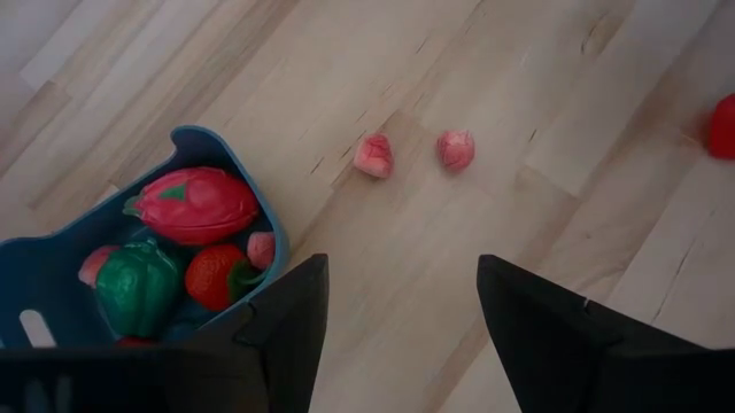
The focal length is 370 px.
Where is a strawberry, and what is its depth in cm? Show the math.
Pixel: (221, 280)
Opposite edges: (194, 299), (243, 254)
Size in pixels = √((243 - 194)² + (299 - 254)²) = 67 px
True size ≈ 3.8 cm
Distance = focal length × true size / size in pixels = 370 × 3.8 / 67 = 21.0 cm
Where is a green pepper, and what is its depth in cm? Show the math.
Pixel: (141, 275)
Opposite edges: (113, 329), (158, 249)
Size in pixels = √((158 - 113)² + (329 - 249)²) = 92 px
True size ≈ 5.2 cm
Distance = focal length × true size / size in pixels = 370 × 5.2 / 92 = 20.9 cm
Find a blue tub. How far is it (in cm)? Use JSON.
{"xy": [41, 287], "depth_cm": 22.3}
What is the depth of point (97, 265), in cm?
23.5
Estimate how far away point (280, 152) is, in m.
0.262
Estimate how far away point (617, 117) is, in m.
0.254
